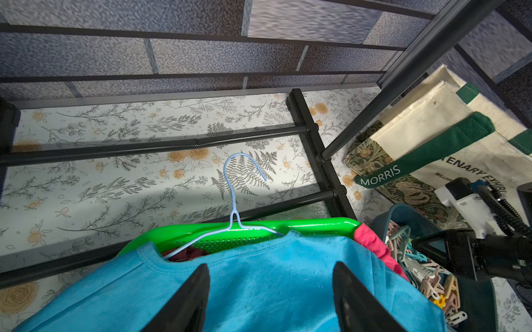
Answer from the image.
Which way is the dark green strap located at column 475, row 127 from the gripper, left or right?
Answer:
right
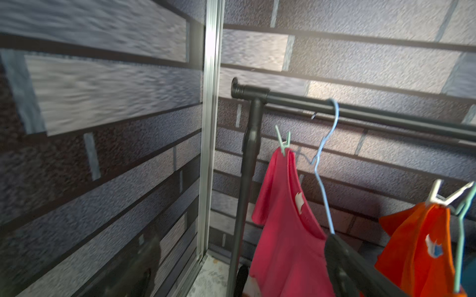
Which way is the white clothespin located at column 435, row 198 from the gripper, left or right?
Answer:
right
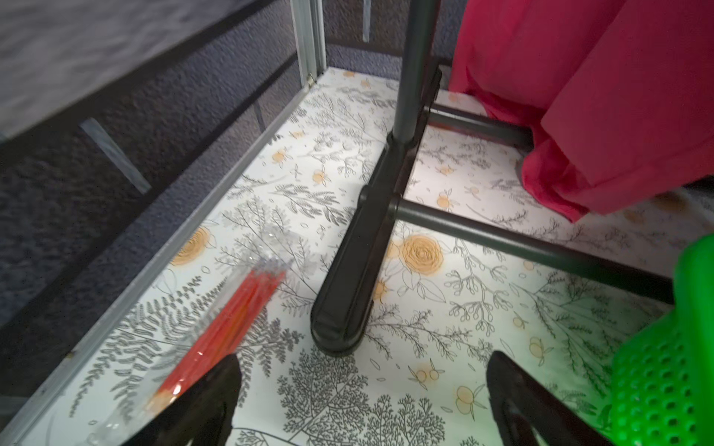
Which way is the green basket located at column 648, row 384 from the gripper, left or right?
Answer:
right
